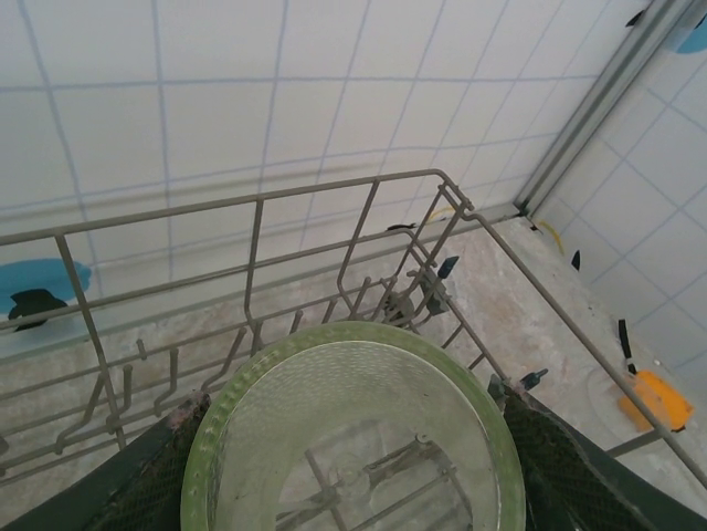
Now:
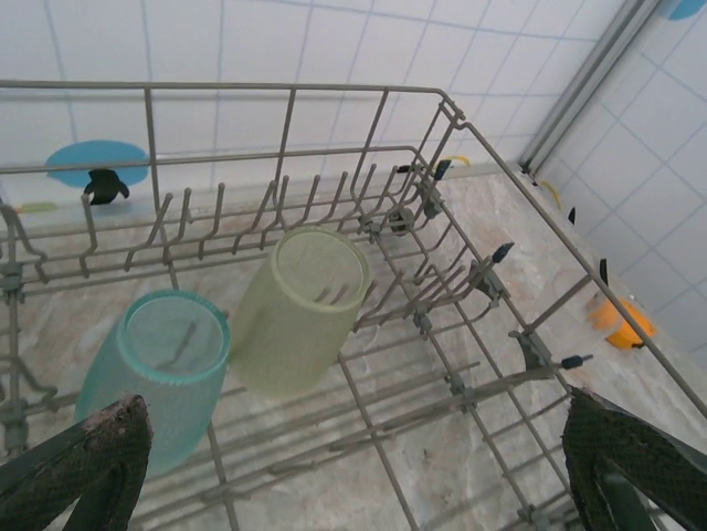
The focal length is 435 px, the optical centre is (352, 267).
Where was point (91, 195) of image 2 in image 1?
[17, 320]
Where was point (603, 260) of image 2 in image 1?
[622, 321]
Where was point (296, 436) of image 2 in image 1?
out of view
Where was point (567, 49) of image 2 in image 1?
[566, 88]
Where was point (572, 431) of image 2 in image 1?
on the gripper
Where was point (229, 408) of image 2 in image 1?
out of view
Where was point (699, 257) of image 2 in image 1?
out of view
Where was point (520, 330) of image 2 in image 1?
hidden
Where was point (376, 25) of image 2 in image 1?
[355, 92]
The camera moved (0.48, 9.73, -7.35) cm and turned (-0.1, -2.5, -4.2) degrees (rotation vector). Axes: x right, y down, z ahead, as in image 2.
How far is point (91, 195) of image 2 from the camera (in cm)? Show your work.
Same point in image 1: (17, 320)
Lens distortion: small
With the camera's turn undone = (17, 320) rotated by (0.1, 2.5, 4.2) degrees = (43, 294)
Shift in y = 294 - 195 = 99 px
Pixels from centre = 294 - 267 = 27 px
Depth = (focal length · move down - pixels from centre · move ahead) / shift = (435 · 9.73 - 27 · (-7.35)) / 99 = (4232.55 - (-198.45)) / 99 = 4431 / 99 = 44.8 cm
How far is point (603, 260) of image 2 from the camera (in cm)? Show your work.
Same point in image 1: (622, 321)
Lens distortion: small
With the camera's turn undone = (622, 321) rotated by (0.1, 2.5, 4.2) degrees = (644, 343)
Shift in y = 343 - 260 = 83 px
Pixels from centre = 343 - 267 = 76 px
Depth = (focal length · move down - pixels from centre · move ahead) / shift = (435 · 9.73 - 76 · (-7.35)) / 83 = (4232.55 - (-558.6)) / 83 = 4791.15 / 83 = 57.7 cm
